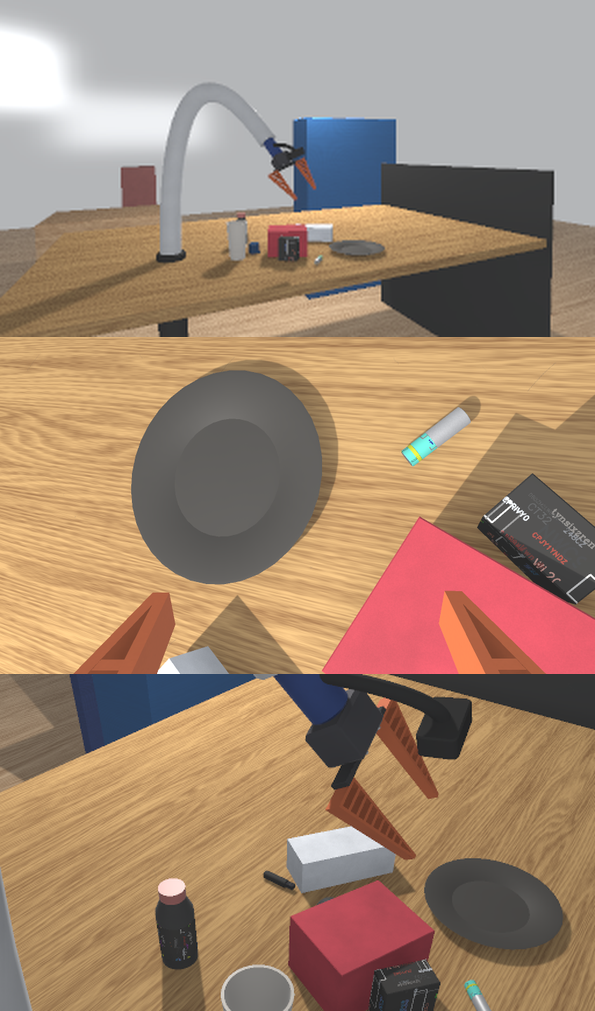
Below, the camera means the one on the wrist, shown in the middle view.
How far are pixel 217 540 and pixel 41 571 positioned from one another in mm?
210

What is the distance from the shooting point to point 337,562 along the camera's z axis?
32.2 cm

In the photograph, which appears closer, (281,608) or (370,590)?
(370,590)

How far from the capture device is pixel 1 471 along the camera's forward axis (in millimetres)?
472

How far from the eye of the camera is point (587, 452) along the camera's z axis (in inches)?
10.78

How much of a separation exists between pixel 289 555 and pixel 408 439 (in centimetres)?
12.9

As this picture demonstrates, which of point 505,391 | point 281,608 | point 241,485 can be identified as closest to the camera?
point 505,391

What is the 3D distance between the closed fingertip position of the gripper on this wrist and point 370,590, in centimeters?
19.7

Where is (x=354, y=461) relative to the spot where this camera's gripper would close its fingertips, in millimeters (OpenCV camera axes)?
(42, -65, 205)

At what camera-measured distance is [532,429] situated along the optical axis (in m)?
0.287

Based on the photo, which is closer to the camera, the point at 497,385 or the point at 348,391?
the point at 497,385

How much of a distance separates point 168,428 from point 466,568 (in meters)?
0.284

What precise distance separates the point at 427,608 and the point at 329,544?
0.392 feet

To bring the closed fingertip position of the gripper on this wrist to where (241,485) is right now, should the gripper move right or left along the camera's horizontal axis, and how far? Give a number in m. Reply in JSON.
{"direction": "left", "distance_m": 0.051}

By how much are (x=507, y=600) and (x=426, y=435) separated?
13.4 cm

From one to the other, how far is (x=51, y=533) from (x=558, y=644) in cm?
44.4

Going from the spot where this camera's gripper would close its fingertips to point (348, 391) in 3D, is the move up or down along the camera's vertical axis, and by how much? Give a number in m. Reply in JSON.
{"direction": "up", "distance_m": 0.122}

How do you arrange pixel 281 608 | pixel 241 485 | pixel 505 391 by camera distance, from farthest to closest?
pixel 241 485 > pixel 281 608 > pixel 505 391

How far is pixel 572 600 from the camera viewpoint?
0.207m

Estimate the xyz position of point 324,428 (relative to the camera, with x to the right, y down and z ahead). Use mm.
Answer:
(21, -63, 342)

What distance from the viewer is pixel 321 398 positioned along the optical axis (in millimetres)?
346

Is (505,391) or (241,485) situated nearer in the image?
(505,391)

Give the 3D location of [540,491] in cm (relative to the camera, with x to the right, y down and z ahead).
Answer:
(12.6, -0.7, 21.9)

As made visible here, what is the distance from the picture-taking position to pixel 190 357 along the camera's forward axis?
1.311ft

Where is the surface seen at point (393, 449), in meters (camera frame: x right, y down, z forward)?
(0.073, -0.042, 0.319)

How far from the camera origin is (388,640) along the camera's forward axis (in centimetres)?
22.2

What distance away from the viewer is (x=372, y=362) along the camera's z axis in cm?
33.5
